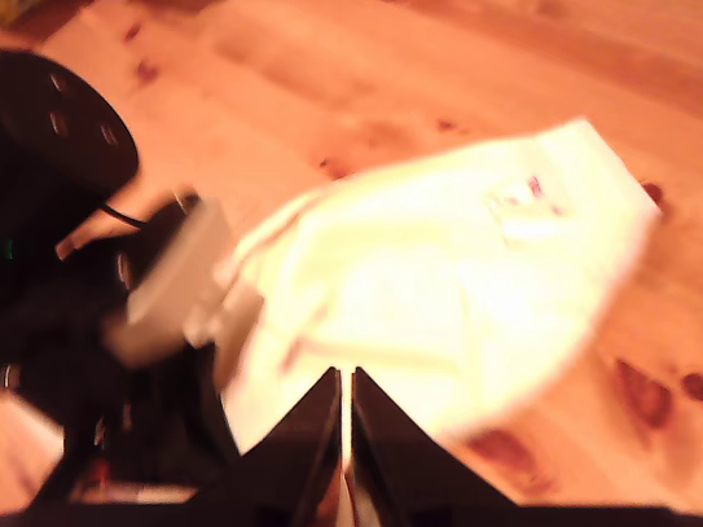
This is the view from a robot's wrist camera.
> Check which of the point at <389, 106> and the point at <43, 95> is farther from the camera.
the point at <389, 106>
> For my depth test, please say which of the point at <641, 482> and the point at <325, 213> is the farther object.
the point at <325, 213>
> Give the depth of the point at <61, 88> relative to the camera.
174 mm
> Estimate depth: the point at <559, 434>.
307 mm
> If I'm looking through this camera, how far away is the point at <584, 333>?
334 mm
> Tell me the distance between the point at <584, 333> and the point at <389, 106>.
233 mm
